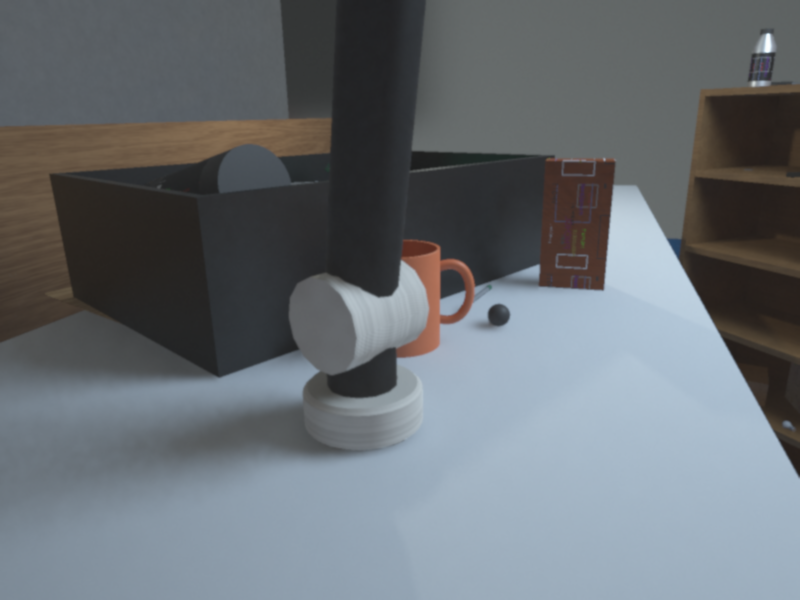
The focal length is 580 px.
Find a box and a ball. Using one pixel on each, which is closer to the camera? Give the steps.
Box: at (576, 222), depth ≈ 78.3 cm
Ball: at (498, 315), depth ≈ 65.9 cm
Comparison: 65.9 < 78.3
Closer: ball
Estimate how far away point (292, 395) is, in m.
0.52
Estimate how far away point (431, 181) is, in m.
0.71
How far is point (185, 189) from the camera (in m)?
0.63
